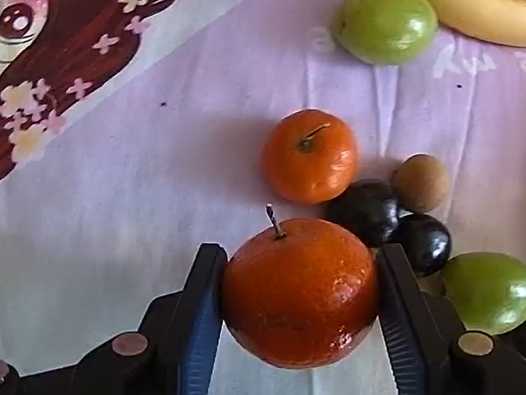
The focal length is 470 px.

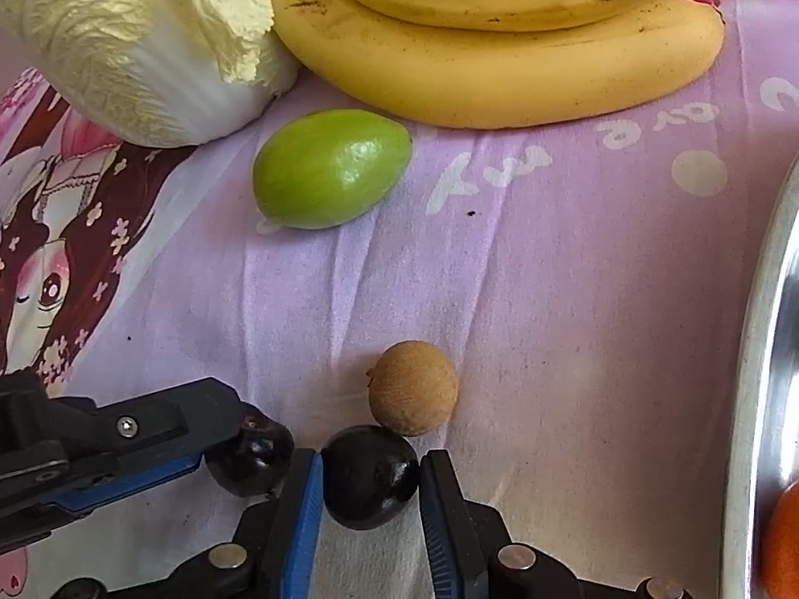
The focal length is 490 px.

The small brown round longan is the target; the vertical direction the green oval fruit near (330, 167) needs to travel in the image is down.
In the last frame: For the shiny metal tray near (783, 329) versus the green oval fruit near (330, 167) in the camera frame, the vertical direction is down.
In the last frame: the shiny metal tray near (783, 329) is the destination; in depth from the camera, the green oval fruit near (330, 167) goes closer
